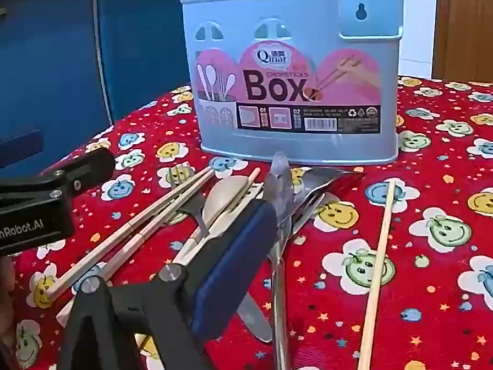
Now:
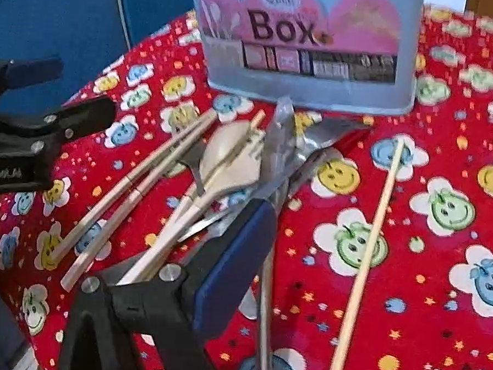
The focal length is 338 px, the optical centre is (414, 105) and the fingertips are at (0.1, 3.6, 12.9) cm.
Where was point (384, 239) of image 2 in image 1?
[390, 261]
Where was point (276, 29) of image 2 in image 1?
[269, 88]
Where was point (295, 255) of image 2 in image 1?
[305, 281]
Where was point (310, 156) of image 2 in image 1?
[309, 197]
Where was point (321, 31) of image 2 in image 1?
[311, 86]
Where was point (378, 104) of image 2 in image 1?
[365, 155]
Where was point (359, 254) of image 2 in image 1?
[368, 275]
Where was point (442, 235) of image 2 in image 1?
[444, 252]
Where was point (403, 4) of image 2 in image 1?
[383, 56]
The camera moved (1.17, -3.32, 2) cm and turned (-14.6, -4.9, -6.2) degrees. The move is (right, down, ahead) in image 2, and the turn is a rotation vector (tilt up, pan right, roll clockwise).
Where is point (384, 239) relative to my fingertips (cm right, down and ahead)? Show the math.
In image 1: (390, 261)
Lens distortion: noticeable, but triangulation still works here
Without the rotation = (390, 261) rotated by (14.6, 4.9, 6.2) degrees = (409, 164)
Parallax in y = 164 − 239 = -75 px
Pixels from centre = 164 − 105 = 59 px
Depth = (focal length × move down − pixels from centre × move ahead) ÷ parallax = (338 × (-3.32) − 59 × 2) ÷ (-75) = (-1122.16 − 118) ÷ (-75) = -1240.16 ÷ (-75) = 16.5 cm
Right of the camera ≈ -1.5 cm
Down from the camera ≈ 6.9 cm
From the fingertips = (right, down, depth) − fingertips = (-1.5, 6.9, 16.5) − (0.1, 3.6, 12.9) = (-1.6, 3.3, 3.6) cm
Is that point where the fingertips would close? no
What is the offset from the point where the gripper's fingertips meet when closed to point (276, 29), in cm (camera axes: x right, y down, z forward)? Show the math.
In image 1: (269, 88)
Lens distortion: too large to triangulate
Depth ≈ 22.4 cm
Right of the camera ≈ -9.9 cm
Down from the camera ≈ -5.5 cm
From the fingertips = (right, down, depth) − fingertips = (-9.9, -5.5, 22.4) − (0.1, 3.6, 12.9) = (-10.0, -9.1, 9.5) cm
Is that point where the fingertips would close? no
